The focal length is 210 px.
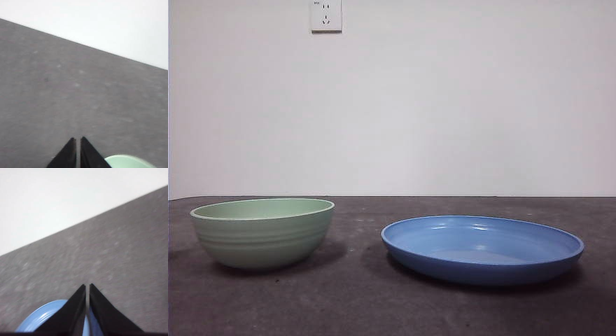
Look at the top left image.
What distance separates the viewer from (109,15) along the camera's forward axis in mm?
709

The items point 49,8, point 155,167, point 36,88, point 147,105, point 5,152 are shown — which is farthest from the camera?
point 49,8

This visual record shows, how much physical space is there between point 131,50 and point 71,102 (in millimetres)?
420

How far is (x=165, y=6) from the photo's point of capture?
2.330 feet

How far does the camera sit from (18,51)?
0.557 metres

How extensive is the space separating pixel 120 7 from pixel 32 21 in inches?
11.33

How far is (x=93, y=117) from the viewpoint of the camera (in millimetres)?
449

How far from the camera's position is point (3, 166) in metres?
0.289

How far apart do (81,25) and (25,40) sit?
0.656 feet

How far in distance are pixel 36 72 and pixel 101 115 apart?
0.185 meters

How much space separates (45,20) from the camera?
0.700 metres

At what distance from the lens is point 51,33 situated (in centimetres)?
72.5

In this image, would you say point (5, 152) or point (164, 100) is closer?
point (5, 152)

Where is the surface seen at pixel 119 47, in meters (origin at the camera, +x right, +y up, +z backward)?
(0.128, 0.133, -0.779)

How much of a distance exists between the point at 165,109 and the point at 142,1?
350 mm

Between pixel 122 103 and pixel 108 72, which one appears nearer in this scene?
pixel 122 103

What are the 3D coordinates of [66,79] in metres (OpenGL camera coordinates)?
(-0.045, 0.012, -0.531)

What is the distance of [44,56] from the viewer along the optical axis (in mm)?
588

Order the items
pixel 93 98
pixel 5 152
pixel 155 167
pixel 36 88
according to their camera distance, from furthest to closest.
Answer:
1. pixel 93 98
2. pixel 36 88
3. pixel 155 167
4. pixel 5 152

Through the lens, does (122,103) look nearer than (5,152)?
No

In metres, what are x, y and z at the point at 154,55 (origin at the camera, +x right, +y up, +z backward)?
(0.264, 0.108, -0.812)

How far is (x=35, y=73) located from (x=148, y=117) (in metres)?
0.295

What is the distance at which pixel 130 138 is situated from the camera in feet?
1.429
